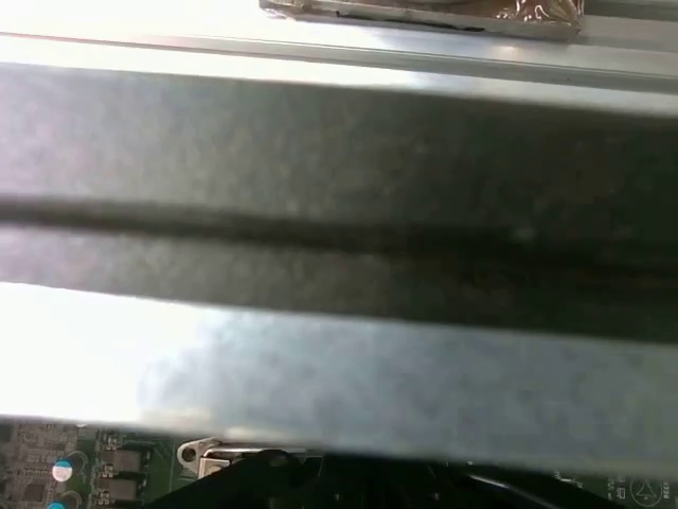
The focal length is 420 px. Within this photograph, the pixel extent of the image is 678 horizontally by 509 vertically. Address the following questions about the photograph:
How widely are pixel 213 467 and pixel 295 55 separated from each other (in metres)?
0.189

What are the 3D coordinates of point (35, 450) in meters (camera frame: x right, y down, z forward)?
(-0.118, 0.075, 0.163)

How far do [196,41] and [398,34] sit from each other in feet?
0.333

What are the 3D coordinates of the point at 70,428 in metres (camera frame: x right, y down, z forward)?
(-0.105, 0.067, 0.164)

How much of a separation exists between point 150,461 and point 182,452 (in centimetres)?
1.3

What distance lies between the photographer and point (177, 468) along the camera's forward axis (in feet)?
0.532

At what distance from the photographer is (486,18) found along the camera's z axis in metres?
0.198

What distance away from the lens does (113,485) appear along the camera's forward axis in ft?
0.511

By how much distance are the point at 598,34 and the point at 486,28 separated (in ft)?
0.188

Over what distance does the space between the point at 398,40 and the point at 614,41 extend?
0.108m

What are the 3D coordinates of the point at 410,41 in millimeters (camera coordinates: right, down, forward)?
(37, -108, 207)

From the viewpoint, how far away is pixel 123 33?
21.0cm

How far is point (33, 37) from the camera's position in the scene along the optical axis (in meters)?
0.211

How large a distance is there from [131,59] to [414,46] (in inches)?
5.59

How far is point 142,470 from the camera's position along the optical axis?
0.527 feet

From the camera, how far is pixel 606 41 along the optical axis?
207mm

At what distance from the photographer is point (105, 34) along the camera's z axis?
8.28 inches

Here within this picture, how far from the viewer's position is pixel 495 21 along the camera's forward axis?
20.0cm
